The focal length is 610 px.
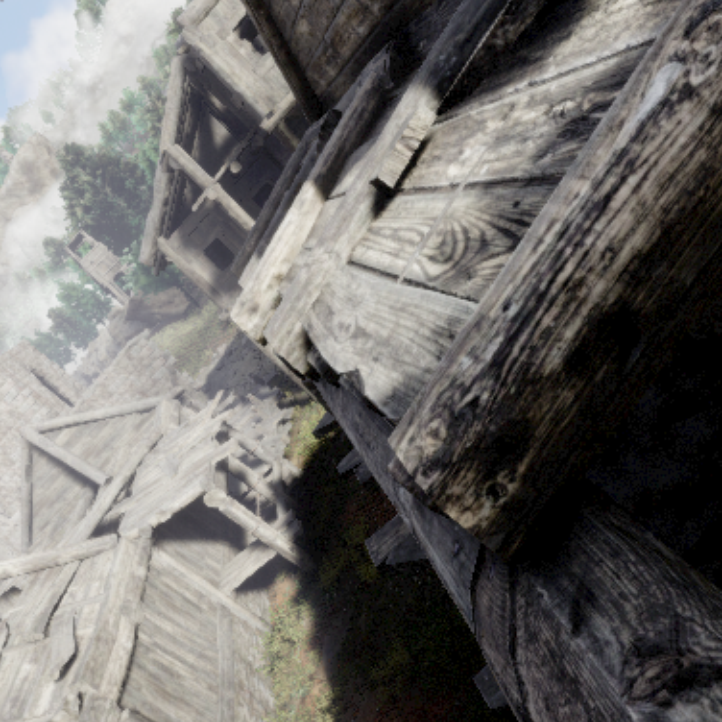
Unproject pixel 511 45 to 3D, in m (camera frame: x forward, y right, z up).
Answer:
(2.98, 0.66, 1.42)

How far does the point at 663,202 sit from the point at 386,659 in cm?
1043

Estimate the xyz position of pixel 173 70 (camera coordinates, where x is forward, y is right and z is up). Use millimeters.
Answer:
(16475, -5146, 7901)

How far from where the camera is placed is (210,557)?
15863mm

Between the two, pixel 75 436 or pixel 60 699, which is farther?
pixel 75 436

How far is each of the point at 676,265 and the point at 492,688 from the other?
147 inches

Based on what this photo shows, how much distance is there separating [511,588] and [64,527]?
2222 centimetres

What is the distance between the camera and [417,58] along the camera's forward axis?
15.8 feet

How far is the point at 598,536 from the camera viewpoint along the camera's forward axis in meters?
1.43

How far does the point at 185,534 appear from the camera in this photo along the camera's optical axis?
51.9 feet

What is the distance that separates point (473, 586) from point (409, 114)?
2.56 meters

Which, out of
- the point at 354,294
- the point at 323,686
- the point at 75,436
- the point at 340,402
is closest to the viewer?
the point at 354,294

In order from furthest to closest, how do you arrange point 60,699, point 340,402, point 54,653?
1. point 54,653
2. point 60,699
3. point 340,402

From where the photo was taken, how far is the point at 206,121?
23387 millimetres

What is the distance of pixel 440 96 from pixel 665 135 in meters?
2.31

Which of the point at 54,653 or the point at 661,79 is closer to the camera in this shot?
the point at 661,79

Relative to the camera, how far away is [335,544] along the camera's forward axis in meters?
15.1

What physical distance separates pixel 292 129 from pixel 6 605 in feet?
48.6

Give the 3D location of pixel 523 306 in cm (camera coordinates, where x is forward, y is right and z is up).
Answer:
(141, 34, 12)

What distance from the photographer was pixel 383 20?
5.21 meters

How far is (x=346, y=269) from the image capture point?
10.7 feet

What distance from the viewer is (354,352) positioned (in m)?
2.40
